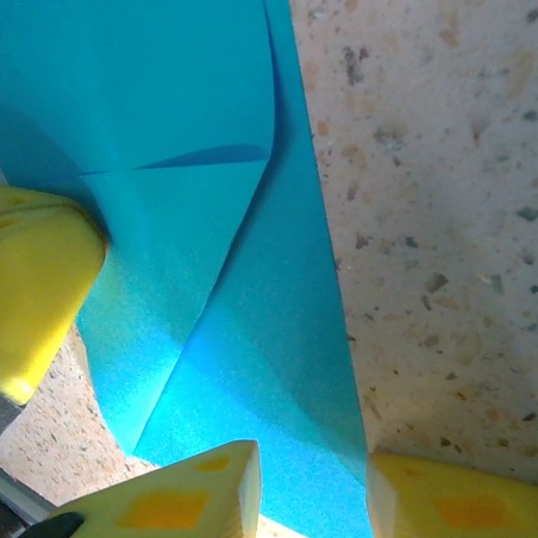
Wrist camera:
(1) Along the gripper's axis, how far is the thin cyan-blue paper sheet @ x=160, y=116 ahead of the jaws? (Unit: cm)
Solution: 2.1 cm.
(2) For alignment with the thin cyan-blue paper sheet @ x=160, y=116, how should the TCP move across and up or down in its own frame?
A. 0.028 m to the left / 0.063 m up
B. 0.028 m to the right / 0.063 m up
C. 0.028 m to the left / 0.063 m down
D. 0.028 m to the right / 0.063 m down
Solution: A
